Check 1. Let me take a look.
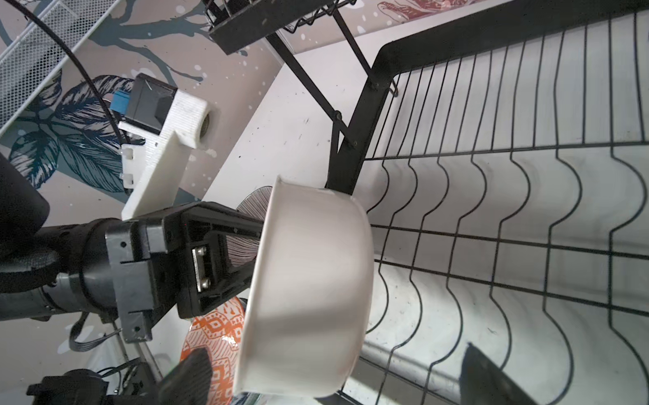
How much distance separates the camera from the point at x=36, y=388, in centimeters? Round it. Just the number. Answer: 34
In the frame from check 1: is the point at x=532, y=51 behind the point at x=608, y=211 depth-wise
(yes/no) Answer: yes
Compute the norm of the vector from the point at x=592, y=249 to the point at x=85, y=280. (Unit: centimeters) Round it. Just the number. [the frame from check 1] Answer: 34
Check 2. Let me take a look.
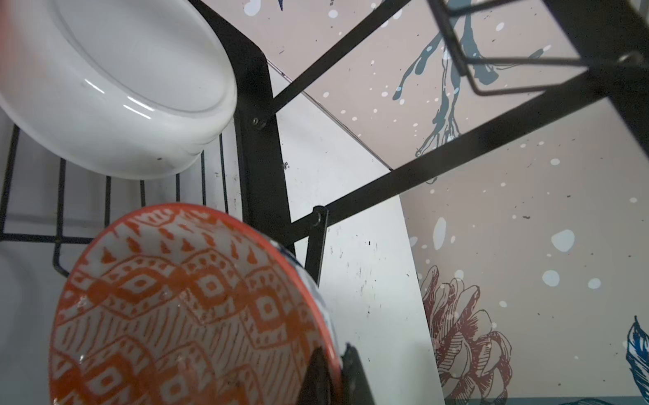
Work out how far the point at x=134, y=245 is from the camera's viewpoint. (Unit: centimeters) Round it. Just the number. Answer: 11
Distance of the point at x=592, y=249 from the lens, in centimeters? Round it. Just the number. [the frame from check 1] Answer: 20
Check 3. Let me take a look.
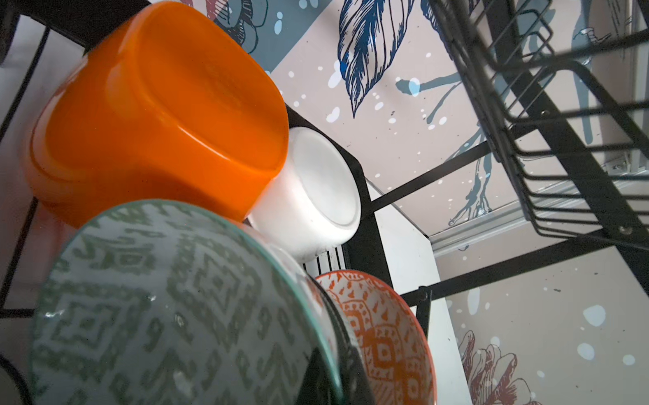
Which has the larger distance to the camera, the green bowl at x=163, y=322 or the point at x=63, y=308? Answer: green bowl at x=163, y=322
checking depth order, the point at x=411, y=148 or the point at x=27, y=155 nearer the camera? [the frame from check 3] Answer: point at x=27, y=155
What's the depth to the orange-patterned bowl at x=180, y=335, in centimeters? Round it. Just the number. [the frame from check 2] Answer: 14
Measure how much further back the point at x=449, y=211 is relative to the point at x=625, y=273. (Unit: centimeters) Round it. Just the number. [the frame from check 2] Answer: 20
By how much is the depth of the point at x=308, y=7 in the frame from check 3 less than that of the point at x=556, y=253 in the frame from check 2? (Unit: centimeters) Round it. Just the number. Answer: 9
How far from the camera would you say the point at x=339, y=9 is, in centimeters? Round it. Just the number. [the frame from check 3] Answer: 35
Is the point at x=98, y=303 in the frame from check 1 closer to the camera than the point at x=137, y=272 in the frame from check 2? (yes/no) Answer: no
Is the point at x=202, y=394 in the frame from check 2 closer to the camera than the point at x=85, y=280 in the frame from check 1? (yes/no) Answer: yes
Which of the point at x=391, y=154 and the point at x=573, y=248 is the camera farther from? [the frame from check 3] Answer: point at x=391, y=154
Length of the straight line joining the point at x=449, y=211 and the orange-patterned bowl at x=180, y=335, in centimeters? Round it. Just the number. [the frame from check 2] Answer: 56
